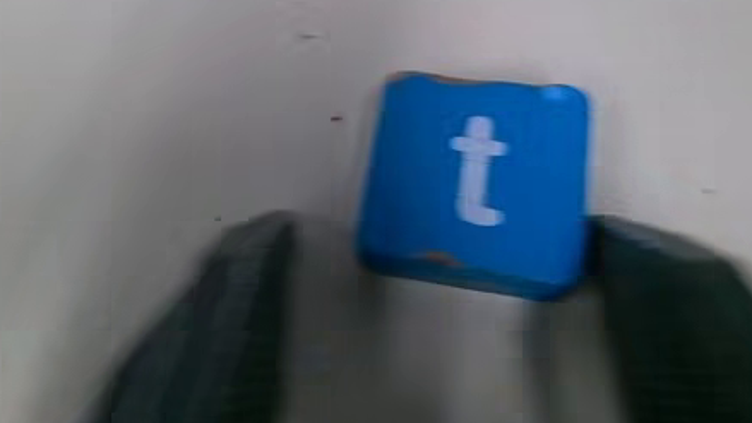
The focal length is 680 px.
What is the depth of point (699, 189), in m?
0.106
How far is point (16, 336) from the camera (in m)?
0.103
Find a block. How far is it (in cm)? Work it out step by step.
Location: (473, 202)
Opposite edges: (370, 166), (584, 197)
Span in pixels = √((584 - 370)² + (197 - 166)²) = 216 px
True span ≈ 3.1 cm
Distance from the camera = focal length · true span / span in pixels = 680 · 3.1 / 216 = 9.8 cm
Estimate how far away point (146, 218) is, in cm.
11.1
